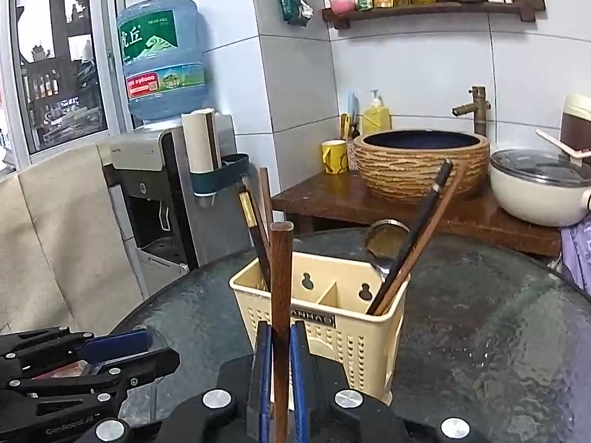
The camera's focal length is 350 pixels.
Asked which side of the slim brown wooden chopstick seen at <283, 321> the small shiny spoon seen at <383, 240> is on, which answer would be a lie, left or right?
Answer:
left
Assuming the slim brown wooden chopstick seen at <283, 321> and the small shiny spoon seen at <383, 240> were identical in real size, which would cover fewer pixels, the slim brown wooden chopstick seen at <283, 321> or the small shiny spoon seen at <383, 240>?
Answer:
the small shiny spoon
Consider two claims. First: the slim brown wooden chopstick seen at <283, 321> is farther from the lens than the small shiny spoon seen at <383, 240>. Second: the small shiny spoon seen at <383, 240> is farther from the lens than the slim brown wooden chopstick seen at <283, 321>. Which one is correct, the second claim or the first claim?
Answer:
the second claim
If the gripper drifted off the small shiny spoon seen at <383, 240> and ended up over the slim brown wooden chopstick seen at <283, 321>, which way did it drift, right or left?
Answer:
left
